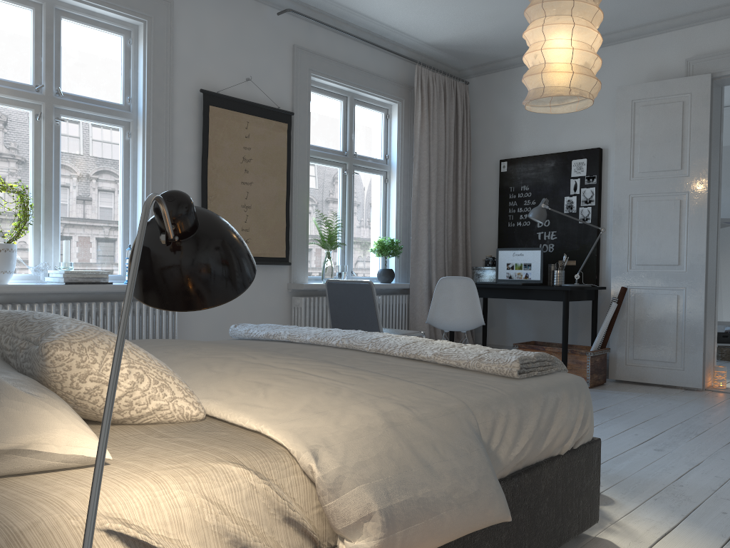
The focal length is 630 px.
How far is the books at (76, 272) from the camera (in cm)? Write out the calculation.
Endpoints: (48, 273), (111, 271)
Physical size ≈ 35.4 cm
Apparent size = sqrt((111 - 48)^2 + (273 - 271)^2) = 63 px
Distance from the camera = focal length * physical size / apparent size = 630 * 35.4 / 63 = 354.0 cm
